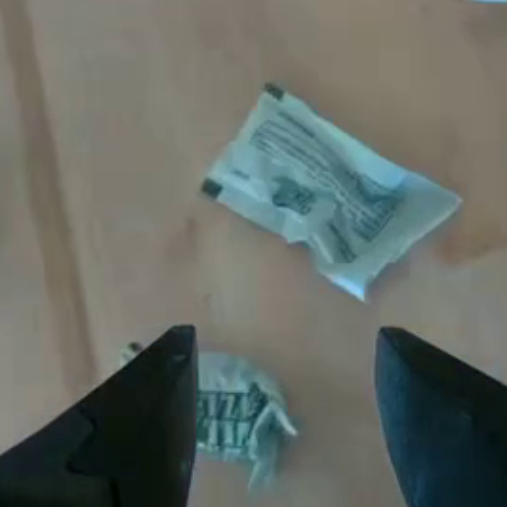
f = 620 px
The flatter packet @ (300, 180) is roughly three centimetres across.
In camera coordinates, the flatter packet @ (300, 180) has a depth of fifteen centimetres.
